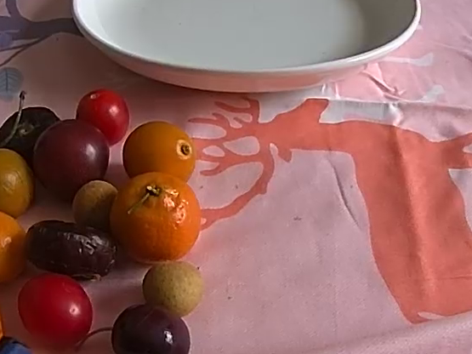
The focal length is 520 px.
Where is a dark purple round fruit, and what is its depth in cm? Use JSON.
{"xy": [151, 339], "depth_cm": 18.3}
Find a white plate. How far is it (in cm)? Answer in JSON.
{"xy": [218, 9], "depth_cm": 39.0}
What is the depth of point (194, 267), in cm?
21.8
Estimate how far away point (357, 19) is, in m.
0.39
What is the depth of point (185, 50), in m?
0.35
